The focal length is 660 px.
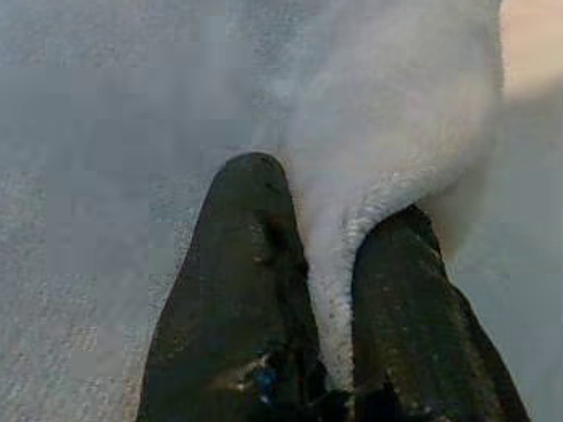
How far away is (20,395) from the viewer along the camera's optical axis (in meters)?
0.077

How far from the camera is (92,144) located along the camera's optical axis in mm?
103

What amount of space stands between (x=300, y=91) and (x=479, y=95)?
29 millimetres

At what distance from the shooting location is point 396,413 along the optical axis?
61 millimetres

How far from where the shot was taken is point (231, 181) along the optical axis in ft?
0.266

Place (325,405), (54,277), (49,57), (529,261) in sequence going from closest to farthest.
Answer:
(325,405) → (54,277) → (49,57) → (529,261)

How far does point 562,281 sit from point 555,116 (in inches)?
4.51

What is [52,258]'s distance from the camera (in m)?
0.089

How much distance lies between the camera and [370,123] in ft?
0.285

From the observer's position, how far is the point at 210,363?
0.203 feet

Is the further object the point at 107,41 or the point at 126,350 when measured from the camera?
the point at 107,41

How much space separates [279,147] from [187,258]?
32 millimetres

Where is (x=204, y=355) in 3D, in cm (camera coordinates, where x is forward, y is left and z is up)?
(6.3, 0.7, -1.3)

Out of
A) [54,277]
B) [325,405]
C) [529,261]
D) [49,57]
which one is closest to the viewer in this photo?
[325,405]

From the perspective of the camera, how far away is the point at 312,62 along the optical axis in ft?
0.358

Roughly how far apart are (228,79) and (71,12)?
0.100 feet

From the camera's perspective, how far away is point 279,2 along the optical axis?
0.116m

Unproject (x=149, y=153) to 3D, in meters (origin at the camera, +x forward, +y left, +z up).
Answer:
(0.103, 0.021, 0.009)

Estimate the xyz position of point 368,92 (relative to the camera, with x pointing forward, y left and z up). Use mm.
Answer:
(94, -13, 17)

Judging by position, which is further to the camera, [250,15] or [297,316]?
[250,15]

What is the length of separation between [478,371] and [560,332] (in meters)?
0.230

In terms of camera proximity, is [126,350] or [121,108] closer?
[126,350]
